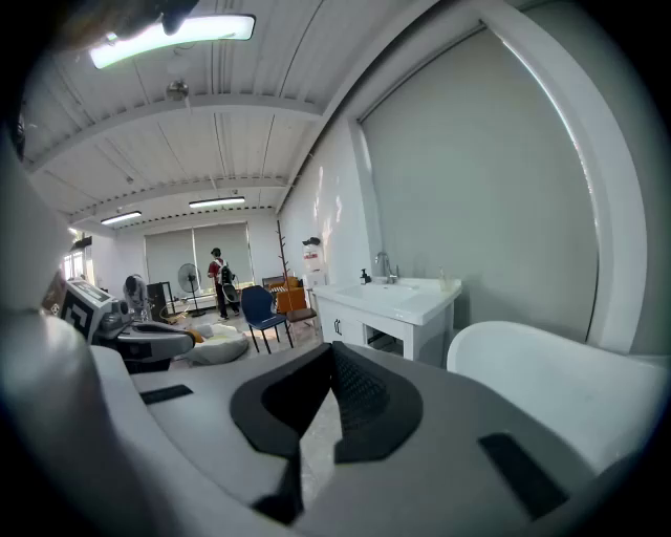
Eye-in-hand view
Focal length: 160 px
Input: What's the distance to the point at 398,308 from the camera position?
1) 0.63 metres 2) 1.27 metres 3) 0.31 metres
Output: 1)
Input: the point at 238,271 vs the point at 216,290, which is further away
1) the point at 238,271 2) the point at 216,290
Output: 1)
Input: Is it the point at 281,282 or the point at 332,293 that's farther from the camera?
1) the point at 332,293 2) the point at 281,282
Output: 2)
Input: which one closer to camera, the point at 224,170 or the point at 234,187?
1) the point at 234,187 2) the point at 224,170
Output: 2)
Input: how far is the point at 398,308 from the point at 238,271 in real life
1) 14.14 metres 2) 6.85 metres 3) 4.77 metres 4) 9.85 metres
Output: 3)
